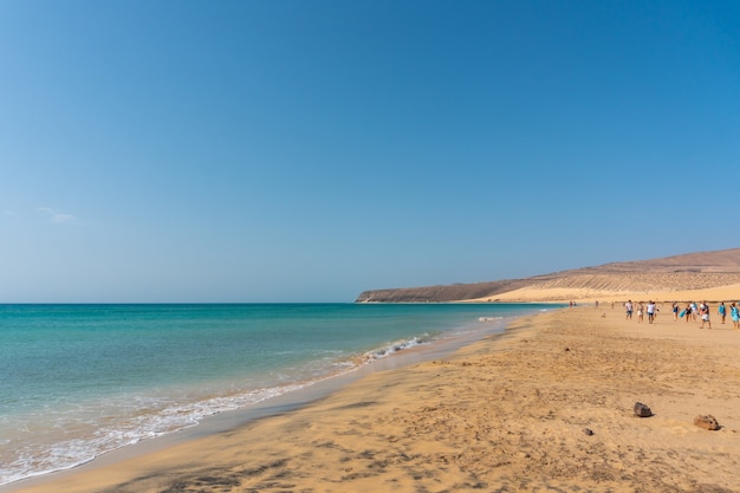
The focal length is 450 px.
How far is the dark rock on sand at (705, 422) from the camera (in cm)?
664.1
